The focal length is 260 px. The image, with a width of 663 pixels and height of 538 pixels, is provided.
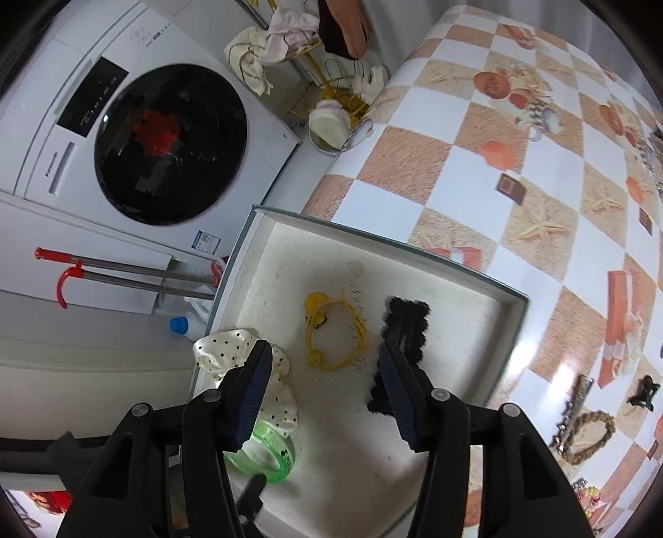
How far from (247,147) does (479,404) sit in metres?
0.905

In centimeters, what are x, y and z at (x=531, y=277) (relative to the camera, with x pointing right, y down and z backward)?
(14.7, -0.3, -13.8)

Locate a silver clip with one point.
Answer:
(574, 408)

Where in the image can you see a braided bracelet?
(589,431)

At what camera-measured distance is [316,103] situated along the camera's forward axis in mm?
985

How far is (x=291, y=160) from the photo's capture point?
970 mm

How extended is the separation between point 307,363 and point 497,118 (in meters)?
0.276

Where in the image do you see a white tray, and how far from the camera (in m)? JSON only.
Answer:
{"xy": [373, 240], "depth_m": 0.157}

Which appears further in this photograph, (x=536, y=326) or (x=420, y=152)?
(x=420, y=152)

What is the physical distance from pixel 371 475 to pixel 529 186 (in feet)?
0.855

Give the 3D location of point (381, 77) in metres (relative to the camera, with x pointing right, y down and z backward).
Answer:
(0.178, -0.650, -0.598)

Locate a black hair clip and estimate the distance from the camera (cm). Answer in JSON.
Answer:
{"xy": [408, 319], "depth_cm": 15.7}

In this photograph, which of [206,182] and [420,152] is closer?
[420,152]

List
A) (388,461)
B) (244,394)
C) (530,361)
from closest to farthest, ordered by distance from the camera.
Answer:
(244,394) < (530,361) < (388,461)

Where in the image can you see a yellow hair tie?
(315, 302)

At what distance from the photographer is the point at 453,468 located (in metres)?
0.044

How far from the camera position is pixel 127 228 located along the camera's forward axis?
0.563 meters

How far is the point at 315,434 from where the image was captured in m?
0.178

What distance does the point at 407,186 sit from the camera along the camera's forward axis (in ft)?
0.604

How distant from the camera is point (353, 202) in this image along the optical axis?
0.201m

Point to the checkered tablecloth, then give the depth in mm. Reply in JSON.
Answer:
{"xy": [497, 166], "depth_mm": 155}

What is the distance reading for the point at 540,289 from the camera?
0.134 meters

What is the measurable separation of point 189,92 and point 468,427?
815 millimetres
